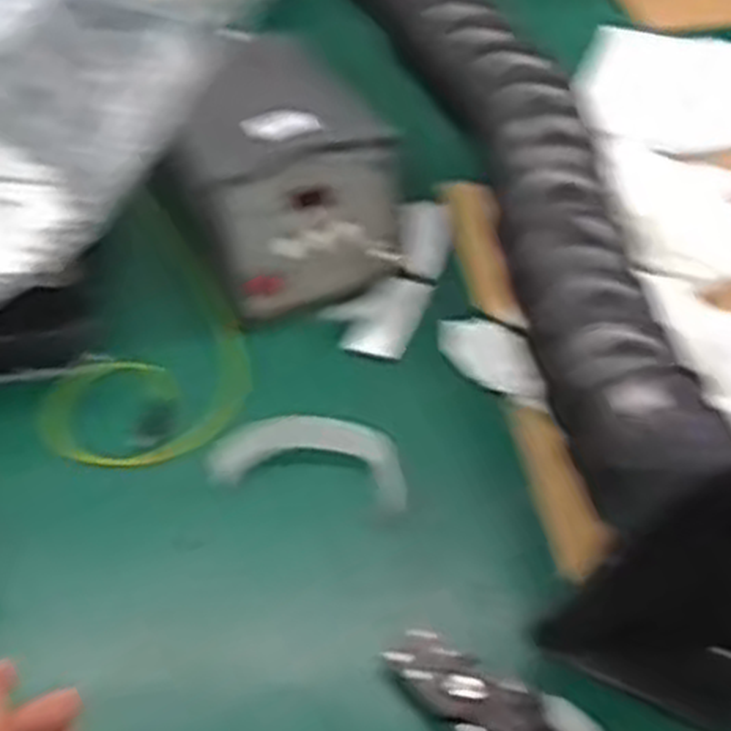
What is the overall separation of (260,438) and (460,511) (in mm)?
121

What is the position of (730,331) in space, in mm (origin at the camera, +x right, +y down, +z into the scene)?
(208, -19, 637)

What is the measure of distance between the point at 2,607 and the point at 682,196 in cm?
52.0

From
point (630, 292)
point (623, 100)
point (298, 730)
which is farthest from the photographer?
point (623, 100)

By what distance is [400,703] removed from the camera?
1.643 ft

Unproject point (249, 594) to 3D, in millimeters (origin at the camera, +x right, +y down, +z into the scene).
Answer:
(-58, 115, 543)

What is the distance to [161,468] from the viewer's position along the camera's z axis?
1.990 ft

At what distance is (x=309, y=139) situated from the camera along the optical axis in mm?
673

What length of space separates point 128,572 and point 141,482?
63 mm

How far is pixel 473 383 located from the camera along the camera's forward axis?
661mm

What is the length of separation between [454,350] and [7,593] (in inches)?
11.76

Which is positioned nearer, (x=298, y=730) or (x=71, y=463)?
(x=298, y=730)

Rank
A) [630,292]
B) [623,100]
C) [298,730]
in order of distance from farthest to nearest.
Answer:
[623,100] > [630,292] > [298,730]

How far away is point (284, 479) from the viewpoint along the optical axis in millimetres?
601

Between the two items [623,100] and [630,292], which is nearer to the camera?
[630,292]

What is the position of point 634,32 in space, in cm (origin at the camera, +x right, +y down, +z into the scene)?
(22.5, -28.0, 94.6)

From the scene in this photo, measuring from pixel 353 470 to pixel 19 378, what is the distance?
21.0 centimetres

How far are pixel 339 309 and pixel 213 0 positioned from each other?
0.233 meters

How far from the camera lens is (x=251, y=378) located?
2.164 feet

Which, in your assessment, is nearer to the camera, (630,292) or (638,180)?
(630,292)

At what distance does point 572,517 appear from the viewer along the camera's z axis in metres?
0.565

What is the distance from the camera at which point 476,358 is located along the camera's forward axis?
2.197ft

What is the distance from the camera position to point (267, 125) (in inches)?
27.34
